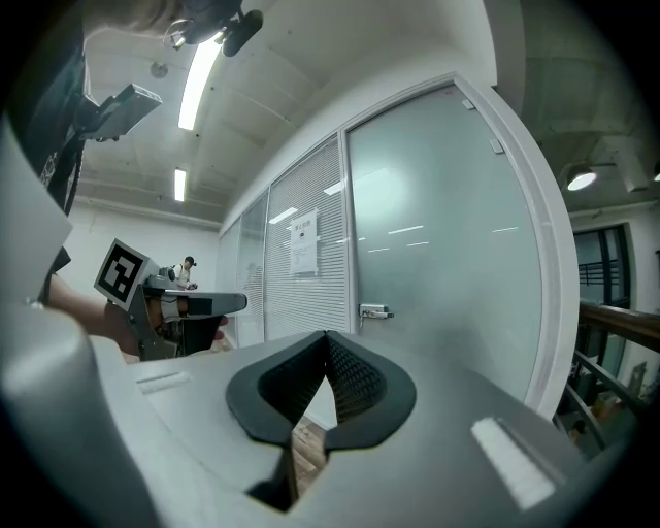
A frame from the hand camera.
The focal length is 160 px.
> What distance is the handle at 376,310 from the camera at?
720 millimetres.
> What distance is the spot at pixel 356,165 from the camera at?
914 millimetres.
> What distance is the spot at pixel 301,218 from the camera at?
1165 millimetres.
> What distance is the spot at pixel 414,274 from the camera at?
633 millimetres.
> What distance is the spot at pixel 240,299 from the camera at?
189 millimetres.
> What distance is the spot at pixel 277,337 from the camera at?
1223 millimetres.
